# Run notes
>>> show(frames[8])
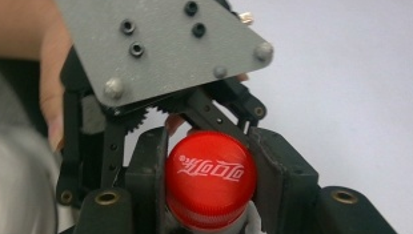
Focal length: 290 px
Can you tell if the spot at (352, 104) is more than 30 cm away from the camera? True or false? True
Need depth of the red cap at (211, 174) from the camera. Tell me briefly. Close to 8.8 cm.
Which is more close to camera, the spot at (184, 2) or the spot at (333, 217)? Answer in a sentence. The spot at (333, 217) is closest.
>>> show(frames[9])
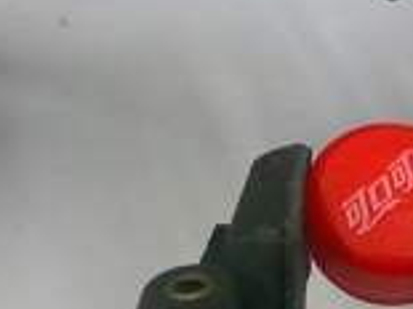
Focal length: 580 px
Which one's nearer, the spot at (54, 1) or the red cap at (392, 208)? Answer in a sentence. The red cap at (392, 208) is nearer the lens.
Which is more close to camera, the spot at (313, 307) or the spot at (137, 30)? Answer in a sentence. The spot at (313, 307) is in front.
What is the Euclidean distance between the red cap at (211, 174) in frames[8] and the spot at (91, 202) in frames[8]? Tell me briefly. Estimated: 3.7 cm.
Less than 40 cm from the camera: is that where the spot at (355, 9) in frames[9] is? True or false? True
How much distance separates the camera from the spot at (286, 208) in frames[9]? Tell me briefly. Estimated at 7.9 cm.
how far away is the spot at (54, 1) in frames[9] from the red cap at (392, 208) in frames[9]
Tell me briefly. Around 33.3 cm, point to point.
